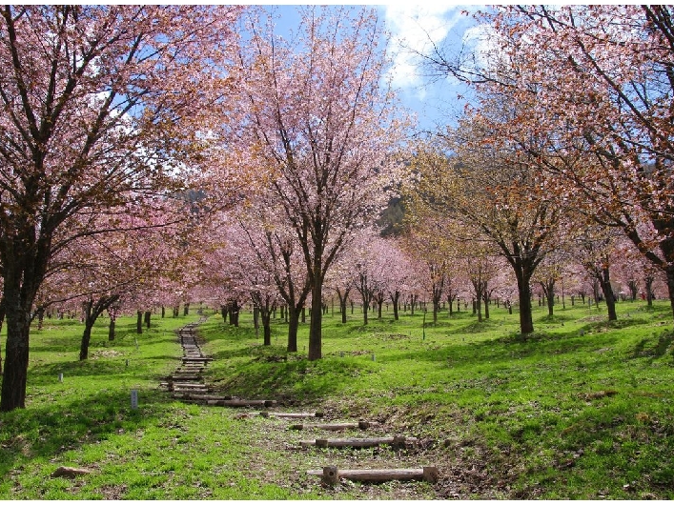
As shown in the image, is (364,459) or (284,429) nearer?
(364,459)

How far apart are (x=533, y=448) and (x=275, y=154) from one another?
15261 mm

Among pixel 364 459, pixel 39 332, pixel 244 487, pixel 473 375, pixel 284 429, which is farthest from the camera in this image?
pixel 39 332

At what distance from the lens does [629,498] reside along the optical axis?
6.56 metres

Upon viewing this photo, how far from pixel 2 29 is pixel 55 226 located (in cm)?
473

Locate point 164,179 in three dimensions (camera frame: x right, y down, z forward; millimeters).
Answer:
(-4238, -1792, 11738)

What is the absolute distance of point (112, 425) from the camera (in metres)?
11.4

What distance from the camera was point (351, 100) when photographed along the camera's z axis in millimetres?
20515

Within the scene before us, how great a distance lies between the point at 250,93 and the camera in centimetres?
2028

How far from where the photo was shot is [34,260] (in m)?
12.4

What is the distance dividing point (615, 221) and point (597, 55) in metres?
4.71

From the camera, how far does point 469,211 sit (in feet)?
80.2

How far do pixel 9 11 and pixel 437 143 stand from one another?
19633mm

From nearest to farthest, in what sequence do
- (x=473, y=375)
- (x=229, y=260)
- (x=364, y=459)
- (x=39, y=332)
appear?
1. (x=364, y=459)
2. (x=473, y=375)
3. (x=229, y=260)
4. (x=39, y=332)

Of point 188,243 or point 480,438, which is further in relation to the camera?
point 188,243

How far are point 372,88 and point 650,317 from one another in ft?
68.4

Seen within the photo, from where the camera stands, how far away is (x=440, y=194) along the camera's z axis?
83.8 ft

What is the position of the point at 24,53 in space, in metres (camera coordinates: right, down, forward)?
(-7.55, -4.80, 11.53)

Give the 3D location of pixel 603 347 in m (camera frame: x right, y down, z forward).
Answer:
(9.24, 3.28, 16.56)

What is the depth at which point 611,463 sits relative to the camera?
24.2 feet

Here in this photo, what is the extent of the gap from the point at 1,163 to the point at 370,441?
11.6m

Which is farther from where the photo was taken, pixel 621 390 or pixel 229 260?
pixel 229 260

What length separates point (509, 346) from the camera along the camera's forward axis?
2131 centimetres
